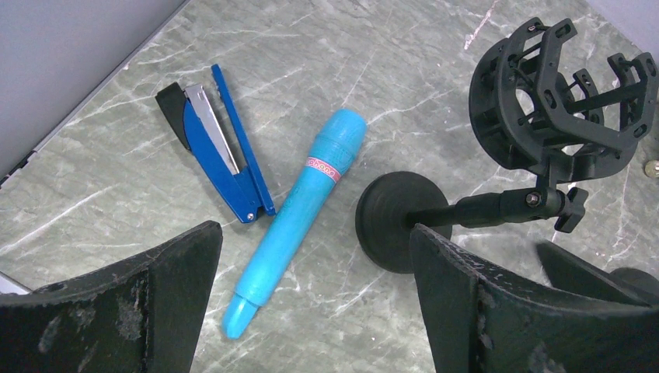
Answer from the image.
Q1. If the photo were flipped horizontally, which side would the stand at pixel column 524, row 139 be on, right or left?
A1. Left.

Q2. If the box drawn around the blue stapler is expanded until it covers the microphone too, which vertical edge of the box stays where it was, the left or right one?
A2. Left.

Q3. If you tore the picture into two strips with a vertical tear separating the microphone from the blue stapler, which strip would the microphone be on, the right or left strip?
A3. Right.

